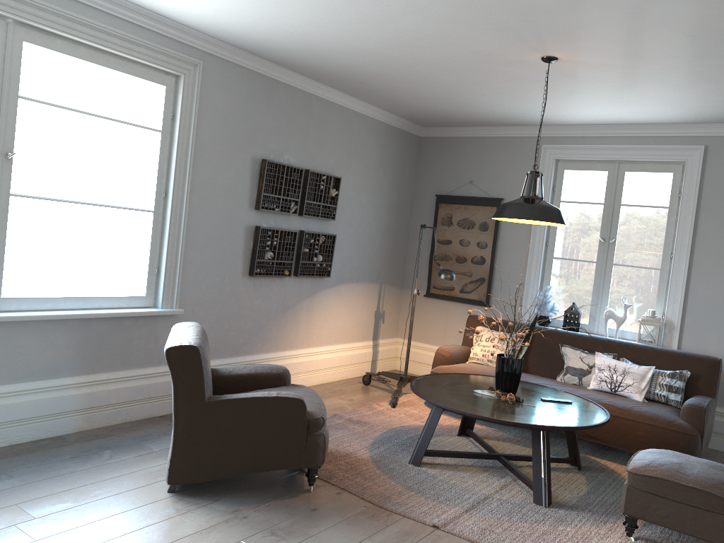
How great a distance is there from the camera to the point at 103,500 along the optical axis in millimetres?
3109

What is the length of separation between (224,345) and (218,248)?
2.59 ft

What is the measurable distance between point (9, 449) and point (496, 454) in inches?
118

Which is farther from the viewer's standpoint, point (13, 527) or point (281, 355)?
point (281, 355)

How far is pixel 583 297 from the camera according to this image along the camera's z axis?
6.03 m

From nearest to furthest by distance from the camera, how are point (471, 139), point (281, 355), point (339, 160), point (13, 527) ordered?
1. point (13, 527)
2. point (281, 355)
3. point (339, 160)
4. point (471, 139)

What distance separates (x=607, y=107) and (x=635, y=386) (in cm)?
227

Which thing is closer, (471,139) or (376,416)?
(376,416)

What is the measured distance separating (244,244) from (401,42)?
2.01 metres

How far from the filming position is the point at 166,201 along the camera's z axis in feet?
14.6

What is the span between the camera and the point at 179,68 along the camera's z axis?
4.35 meters

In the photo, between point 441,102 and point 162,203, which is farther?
point 441,102

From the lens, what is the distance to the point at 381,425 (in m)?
4.75

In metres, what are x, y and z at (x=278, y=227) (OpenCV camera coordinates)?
(-0.71, -0.34, 5.37)

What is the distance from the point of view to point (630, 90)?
4.63 meters

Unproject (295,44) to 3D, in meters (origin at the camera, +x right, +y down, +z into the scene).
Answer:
(-0.46, -1.57, 4.41)

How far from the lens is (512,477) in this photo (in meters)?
4.01

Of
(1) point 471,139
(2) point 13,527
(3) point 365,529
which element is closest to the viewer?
(2) point 13,527

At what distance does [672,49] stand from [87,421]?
4282mm

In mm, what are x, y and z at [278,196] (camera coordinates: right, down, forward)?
(-693, -594, 5233)

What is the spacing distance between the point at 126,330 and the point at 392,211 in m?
3.33

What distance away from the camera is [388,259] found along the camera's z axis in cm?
683

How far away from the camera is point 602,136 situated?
593cm
